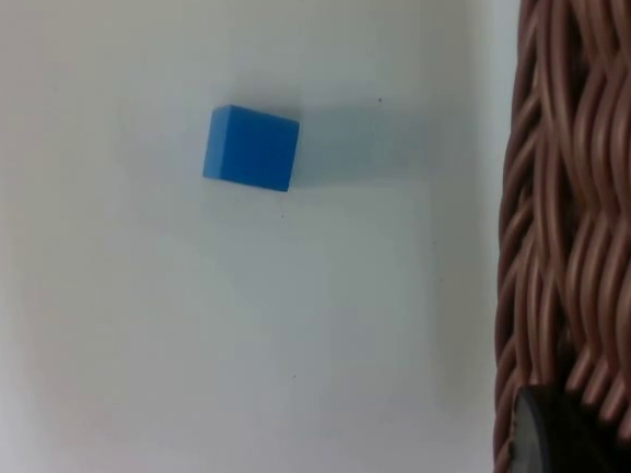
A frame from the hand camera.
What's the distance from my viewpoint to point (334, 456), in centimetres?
31.5 centimetres

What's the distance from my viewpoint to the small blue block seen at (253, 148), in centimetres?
26.3 centimetres

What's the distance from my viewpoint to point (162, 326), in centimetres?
28.3 centimetres

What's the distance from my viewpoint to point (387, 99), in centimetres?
31.5 centimetres

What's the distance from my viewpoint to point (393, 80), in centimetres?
31.6 centimetres

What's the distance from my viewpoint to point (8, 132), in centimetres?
25.8 centimetres

